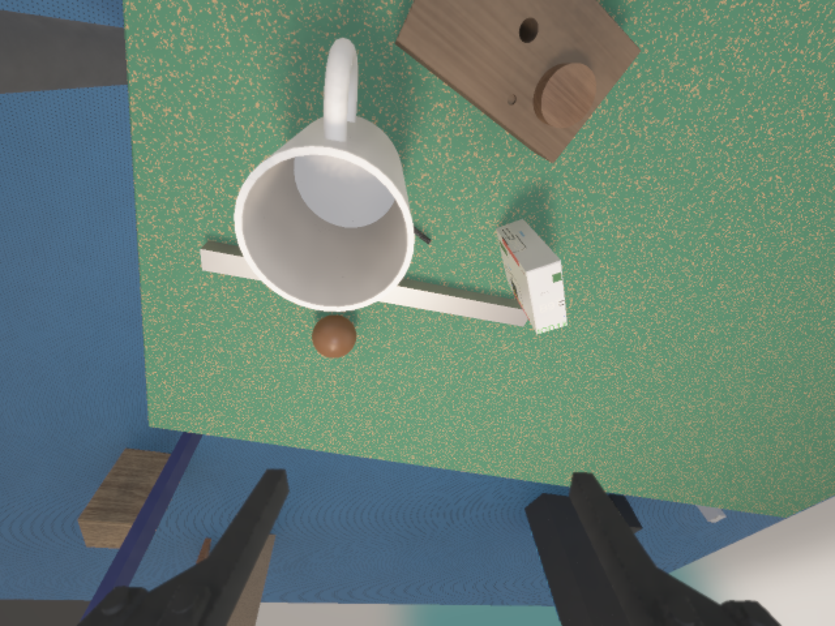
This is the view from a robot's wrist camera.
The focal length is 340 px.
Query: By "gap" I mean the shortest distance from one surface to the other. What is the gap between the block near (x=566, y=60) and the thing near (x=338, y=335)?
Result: About 19 centimeters
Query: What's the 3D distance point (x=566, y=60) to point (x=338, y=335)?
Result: About 24 centimeters
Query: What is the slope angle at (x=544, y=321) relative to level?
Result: About 0°
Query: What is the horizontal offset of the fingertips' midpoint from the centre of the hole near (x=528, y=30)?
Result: About 14 centimeters
